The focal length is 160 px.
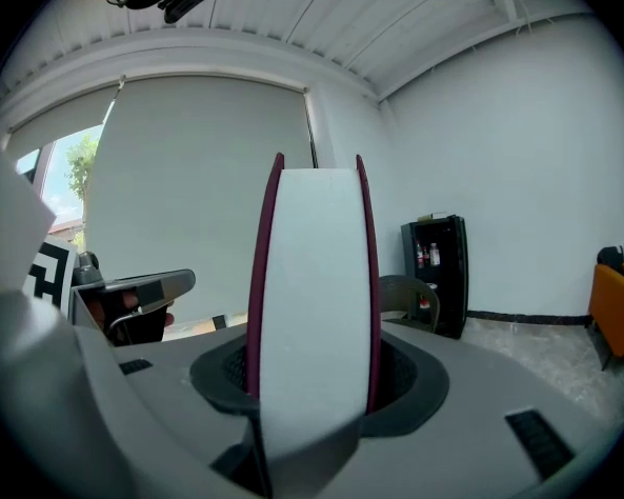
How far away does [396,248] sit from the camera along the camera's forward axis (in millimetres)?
1482

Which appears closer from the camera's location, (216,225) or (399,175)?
(216,225)

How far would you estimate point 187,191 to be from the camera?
0.822 m

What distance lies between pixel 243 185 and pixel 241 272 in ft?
1.944

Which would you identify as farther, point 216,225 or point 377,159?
point 377,159

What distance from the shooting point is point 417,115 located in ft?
4.076

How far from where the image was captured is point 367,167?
4.304 feet

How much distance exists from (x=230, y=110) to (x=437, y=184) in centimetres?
203.4

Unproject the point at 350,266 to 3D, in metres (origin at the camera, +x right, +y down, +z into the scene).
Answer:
(0.020, 0.009, 0.079)

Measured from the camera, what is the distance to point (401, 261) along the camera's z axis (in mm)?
1531

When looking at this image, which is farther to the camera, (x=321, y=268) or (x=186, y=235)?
(x=186, y=235)

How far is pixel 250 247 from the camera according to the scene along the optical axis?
104.4 cm

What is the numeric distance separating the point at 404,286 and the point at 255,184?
4.307 feet

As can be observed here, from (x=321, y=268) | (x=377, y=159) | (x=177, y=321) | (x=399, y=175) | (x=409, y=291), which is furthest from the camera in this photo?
(x=399, y=175)

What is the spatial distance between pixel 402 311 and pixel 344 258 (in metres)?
1.243

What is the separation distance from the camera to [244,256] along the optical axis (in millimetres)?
1019

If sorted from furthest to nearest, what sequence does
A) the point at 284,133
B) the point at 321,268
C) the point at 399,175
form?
the point at 399,175, the point at 284,133, the point at 321,268

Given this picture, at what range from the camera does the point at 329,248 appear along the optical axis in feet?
0.270

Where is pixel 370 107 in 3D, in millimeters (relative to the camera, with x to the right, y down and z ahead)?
(707, -1716, 1445)

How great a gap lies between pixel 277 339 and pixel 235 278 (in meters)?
1.045

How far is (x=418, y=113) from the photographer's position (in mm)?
1224

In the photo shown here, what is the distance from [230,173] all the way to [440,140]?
198.9 centimetres

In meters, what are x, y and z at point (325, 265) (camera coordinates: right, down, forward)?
(0.007, 0.008, 0.080)
